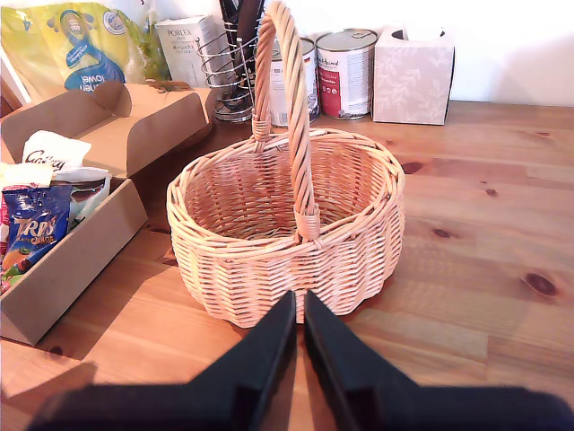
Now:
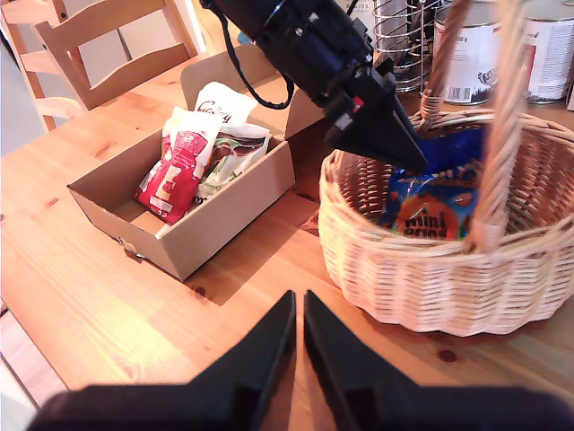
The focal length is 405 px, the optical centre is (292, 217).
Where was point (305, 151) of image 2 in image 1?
[154, 187]
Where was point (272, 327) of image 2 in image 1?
on the gripper
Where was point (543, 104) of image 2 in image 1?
[355, 119]
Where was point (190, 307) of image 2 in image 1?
[46, 370]
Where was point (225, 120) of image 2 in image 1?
[58, 168]
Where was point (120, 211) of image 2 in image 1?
out of view
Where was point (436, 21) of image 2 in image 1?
[255, 57]
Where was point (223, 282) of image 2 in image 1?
[82, 335]
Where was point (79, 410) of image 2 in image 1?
on the gripper
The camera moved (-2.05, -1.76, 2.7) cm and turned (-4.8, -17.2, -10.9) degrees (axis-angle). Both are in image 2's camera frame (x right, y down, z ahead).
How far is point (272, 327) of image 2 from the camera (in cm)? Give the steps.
In image 1: it moves with the camera, so can't triangulate
Depth by eye ~ 10.3 cm
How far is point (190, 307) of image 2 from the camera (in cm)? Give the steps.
In image 1: (46, 370)
Lens distortion: small
Corrected for the turn = (46, 370) rotated by (4.8, 17.2, 10.9) degrees = (176, 285)
Disparity in y = 285 - 307 = -22 px
Pixels from centre = 285 - 217 = 68 px
Depth = (focal length * move down - pixels from centre * move ahead) / disparity = (405 * (-1.76) - 68 * 2.7) / (-22) = (-712.8 - 183.6) / (-22) = -896.4 / (-22) = 40.7 cm
